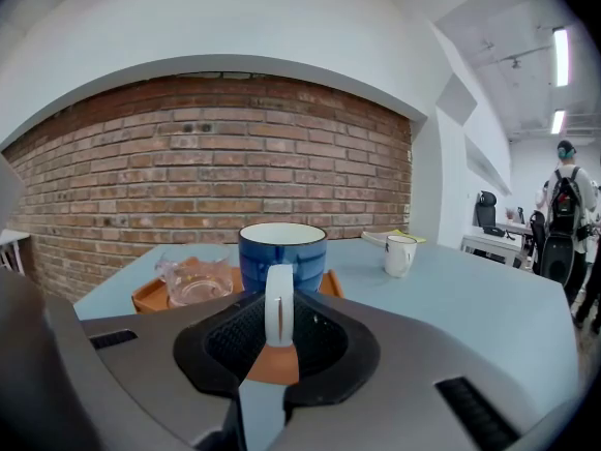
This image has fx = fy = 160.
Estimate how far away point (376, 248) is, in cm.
54.4
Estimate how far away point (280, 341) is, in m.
0.088
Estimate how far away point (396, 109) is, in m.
0.588
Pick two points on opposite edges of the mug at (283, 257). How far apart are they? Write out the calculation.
Physical span ≈ 6.8 cm
Edge pixels: (239, 257), (325, 257)
Apparent span = 325 − 239 = 86 px
